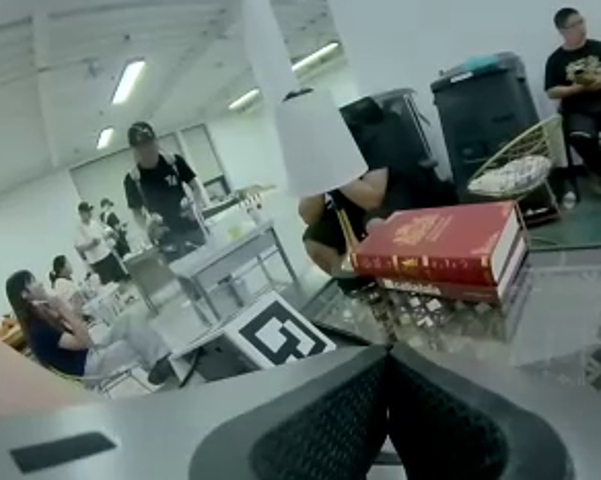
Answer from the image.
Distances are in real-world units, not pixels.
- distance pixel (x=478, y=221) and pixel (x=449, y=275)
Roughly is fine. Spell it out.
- Eleven centimetres
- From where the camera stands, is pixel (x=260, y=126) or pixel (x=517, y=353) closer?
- Pixel (x=517, y=353)
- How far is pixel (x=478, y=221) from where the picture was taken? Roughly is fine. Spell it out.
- Forty-five centimetres
